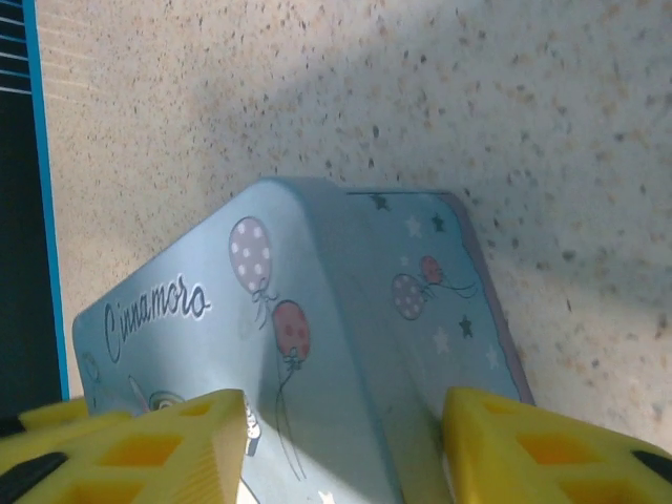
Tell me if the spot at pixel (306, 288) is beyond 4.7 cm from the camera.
yep
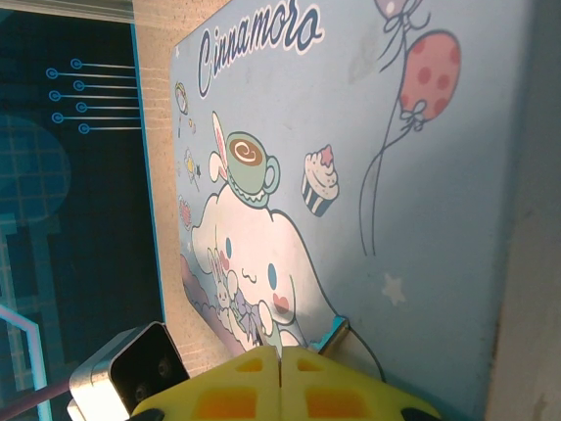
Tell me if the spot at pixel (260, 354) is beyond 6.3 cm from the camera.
yep
